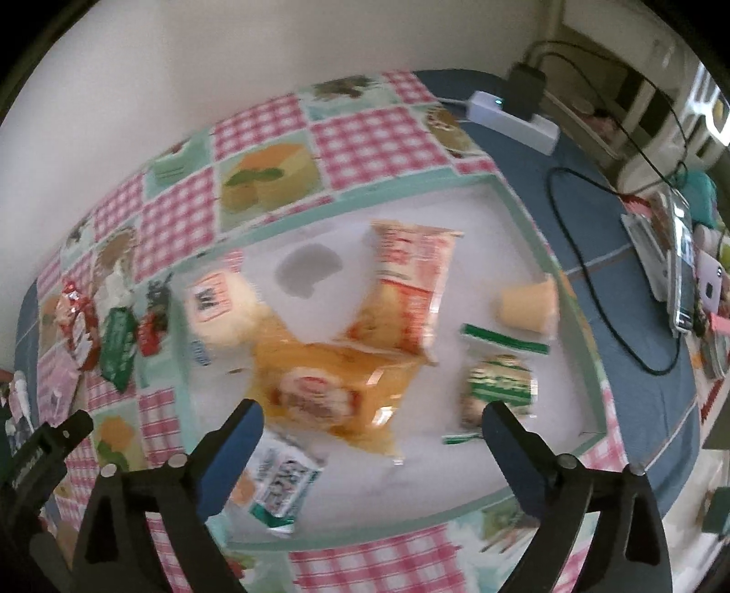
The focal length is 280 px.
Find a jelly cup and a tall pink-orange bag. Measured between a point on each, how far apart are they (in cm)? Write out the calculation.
Jelly cup: at (529, 304), depth ≈ 16.1 cm
Tall pink-orange bag: at (406, 292), depth ≈ 16.6 cm
Offset in the image plane ≈ 8.2 cm
Depth offset = 16.6 - 16.1 = 0.5 cm
Distance = √(offset in the image plane² + depth offset²) = √(8.2² + 0.5²) = 8.2 cm
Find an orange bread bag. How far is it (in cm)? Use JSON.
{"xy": [320, 388], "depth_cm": 14.3}
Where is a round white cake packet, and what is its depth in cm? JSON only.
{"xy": [217, 306], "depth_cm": 16.6}
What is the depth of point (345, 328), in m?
0.20
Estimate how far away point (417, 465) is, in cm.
16.9
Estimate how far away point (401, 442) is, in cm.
17.4
